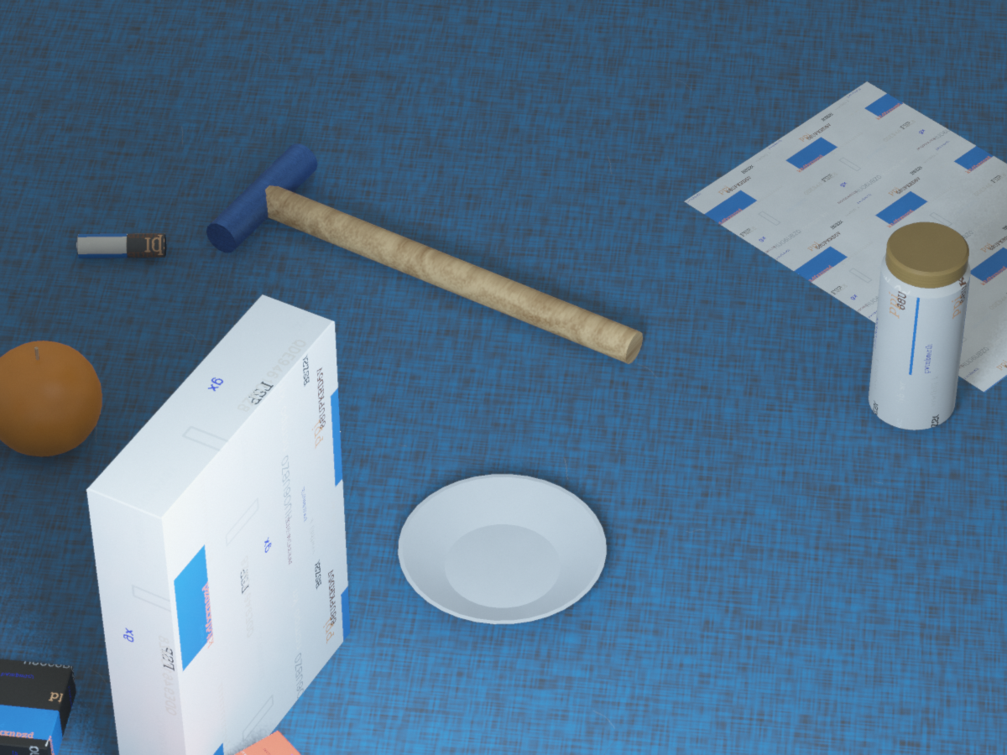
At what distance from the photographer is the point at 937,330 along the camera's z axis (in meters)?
2.355

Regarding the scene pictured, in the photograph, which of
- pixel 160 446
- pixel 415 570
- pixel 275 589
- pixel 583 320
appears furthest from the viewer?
pixel 583 320

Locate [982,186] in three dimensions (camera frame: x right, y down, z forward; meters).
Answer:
(0.367, -0.146, 2.622)

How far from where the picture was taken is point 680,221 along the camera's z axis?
8.510 ft

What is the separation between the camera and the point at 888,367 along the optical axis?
2.390 m

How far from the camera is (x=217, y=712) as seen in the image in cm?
213.4

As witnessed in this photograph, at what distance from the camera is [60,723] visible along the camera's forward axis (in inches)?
87.00

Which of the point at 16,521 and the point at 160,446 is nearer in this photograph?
the point at 160,446

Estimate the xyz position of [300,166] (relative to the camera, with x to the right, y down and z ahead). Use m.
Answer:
(-0.154, -0.161, 2.609)

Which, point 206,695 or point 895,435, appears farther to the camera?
point 895,435

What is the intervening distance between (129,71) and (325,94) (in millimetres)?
160

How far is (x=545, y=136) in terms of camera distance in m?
2.669

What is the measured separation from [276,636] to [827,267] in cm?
59.4

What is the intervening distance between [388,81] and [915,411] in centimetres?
55.7

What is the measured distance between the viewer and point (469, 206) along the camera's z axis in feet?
8.554

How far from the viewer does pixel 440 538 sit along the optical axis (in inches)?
92.05

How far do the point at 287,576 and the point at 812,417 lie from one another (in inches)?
18.17
